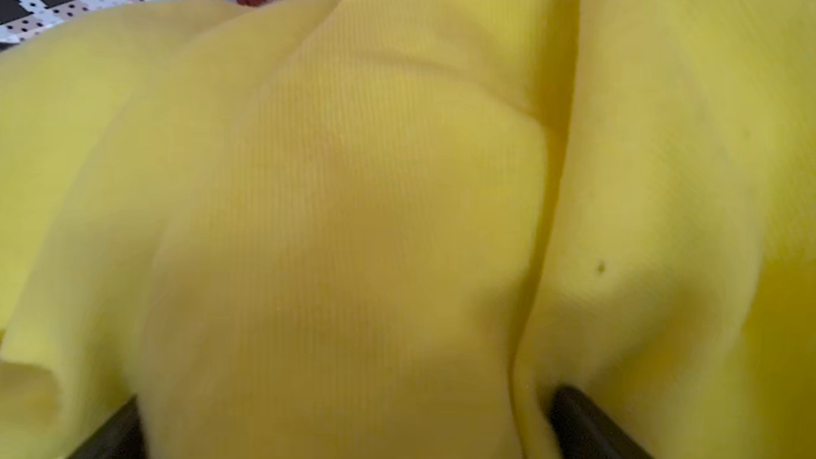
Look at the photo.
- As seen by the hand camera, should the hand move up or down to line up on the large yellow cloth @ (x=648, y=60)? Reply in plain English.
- Seen from the hand camera, aiming at the large yellow cloth calls for a shift up.
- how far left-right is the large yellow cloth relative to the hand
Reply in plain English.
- The side-to-side move that centers the gripper on the large yellow cloth is 2.1 inches to the right.
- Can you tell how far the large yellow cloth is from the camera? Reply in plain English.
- In camera coordinates, the large yellow cloth has a depth of 3.1 inches.
